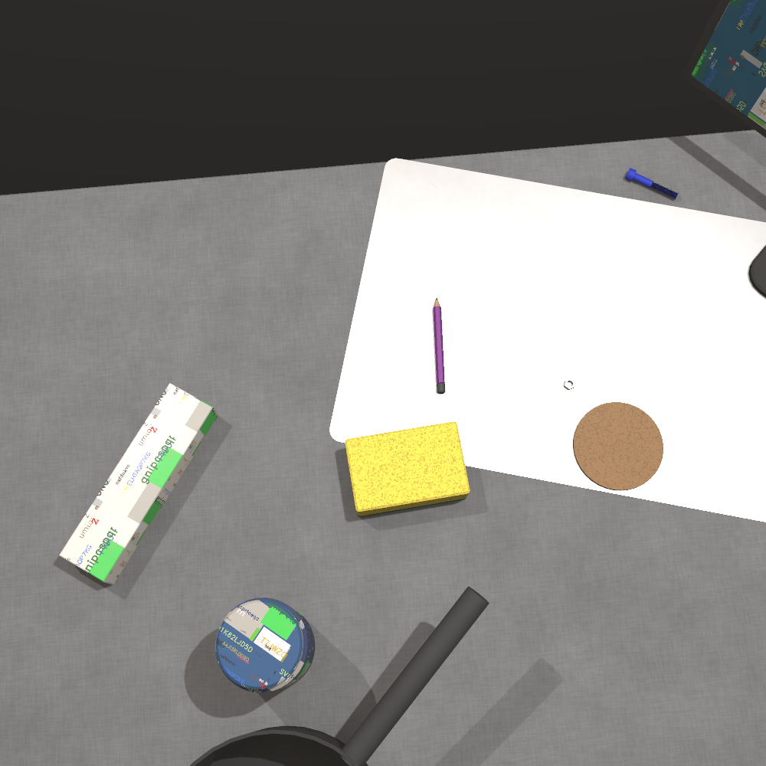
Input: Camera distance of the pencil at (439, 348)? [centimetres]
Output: It's 103.1 centimeters away.
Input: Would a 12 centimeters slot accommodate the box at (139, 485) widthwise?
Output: Yes.
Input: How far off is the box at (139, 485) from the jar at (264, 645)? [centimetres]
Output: About 21.8 centimeters.
